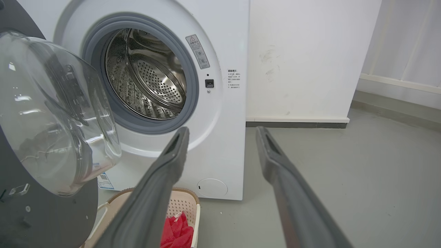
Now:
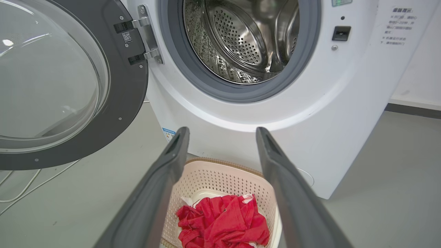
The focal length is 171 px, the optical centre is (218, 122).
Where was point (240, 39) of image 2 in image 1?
[162, 84]
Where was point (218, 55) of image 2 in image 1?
[145, 98]
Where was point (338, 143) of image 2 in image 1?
[231, 152]
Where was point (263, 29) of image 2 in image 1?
[179, 77]
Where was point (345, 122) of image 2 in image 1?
[228, 136]
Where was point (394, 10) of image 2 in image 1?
[228, 71]
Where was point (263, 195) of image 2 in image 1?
[190, 209]
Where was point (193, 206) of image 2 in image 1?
hidden
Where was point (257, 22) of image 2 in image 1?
[173, 72]
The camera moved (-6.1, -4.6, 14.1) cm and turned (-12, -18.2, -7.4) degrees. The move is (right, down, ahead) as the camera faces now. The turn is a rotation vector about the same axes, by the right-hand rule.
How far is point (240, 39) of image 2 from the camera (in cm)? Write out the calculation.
In image 1: (162, 84)
Lens distortion: small
With the camera's turn undone = (162, 84) rotated by (12, 18.2, 7.4) degrees = (224, 43)
Shift in x = 224 - 240 = -16 px
Pixels from centre = 224 - 218 = 6 px
Depth = (focal length · move right - pixels from centre · move ahead) / shift = (171 · (-6.1) - 6 · 14.1) / (-16) = (-1043.1 - 84.6) / (-16) = -1127.7 / (-16) = 70.5 cm
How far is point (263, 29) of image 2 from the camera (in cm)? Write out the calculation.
In image 1: (179, 77)
Lens distortion: small
With the camera's turn undone = (179, 77) rotated by (12, 18.2, 7.4) degrees = (242, 35)
Shift in x = 242 - 263 = -21 px
Pixels from centre = 242 - 218 = 24 px
Depth = (focal length · move right - pixels from centre · move ahead) / shift = (171 · (-6.1) - 24 · 14.1) / (-21) = (-1043.1 - 338.4) / (-21) = -1381.5 / (-21) = 65.8 cm
